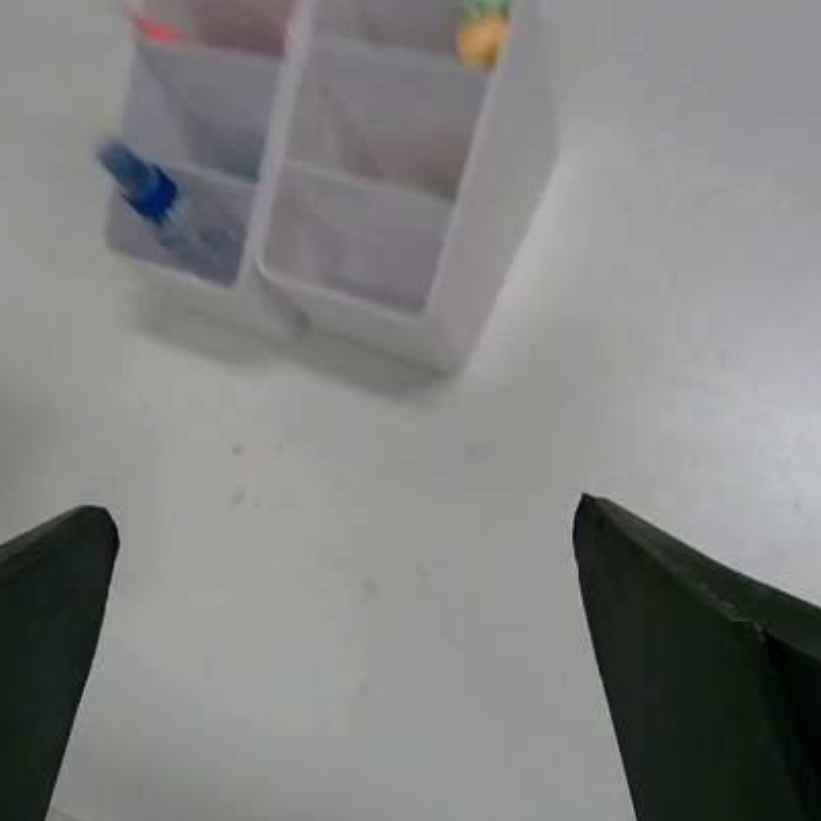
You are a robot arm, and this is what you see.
Distance from the fingertips to the blue cap located at (151, 194): 0.267 metres.
